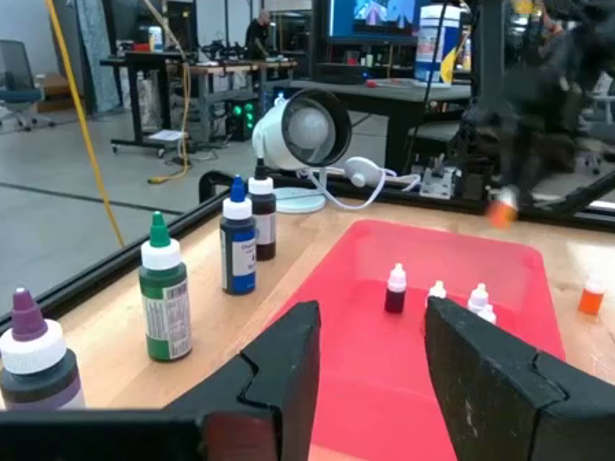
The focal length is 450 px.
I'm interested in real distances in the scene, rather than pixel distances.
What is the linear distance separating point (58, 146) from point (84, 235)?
223.3 centimetres

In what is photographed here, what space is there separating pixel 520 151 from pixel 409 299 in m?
0.19

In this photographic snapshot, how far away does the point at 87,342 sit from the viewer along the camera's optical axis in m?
0.38

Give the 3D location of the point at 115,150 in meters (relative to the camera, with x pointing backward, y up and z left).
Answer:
(-4.009, 0.711, 1.690)

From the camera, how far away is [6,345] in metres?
0.22

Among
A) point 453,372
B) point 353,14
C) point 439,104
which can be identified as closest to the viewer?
point 453,372

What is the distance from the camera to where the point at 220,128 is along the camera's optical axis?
405.6 centimetres

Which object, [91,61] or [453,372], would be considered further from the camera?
[91,61]

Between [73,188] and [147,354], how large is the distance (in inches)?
127.31

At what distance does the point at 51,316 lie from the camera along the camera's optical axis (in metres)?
0.40

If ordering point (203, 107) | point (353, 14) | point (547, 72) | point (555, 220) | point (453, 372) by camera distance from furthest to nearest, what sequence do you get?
point (203, 107) → point (353, 14) → point (555, 220) → point (547, 72) → point (453, 372)

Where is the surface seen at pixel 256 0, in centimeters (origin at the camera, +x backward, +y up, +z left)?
(-388.0, 199.8, 44.2)

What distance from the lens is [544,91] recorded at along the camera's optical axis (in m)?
0.41

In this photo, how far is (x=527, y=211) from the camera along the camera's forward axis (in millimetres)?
678

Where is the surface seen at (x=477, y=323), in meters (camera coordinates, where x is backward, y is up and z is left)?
(-0.086, -0.018, -0.033)

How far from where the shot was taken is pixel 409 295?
0.46 meters

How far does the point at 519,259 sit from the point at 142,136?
3.81 metres

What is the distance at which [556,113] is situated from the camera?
418 millimetres

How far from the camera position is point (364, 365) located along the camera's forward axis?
1.160 ft

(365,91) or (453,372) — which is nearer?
(453,372)

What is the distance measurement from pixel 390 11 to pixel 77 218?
226.8 centimetres

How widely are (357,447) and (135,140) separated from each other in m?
3.84

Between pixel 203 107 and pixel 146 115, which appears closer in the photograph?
pixel 203 107
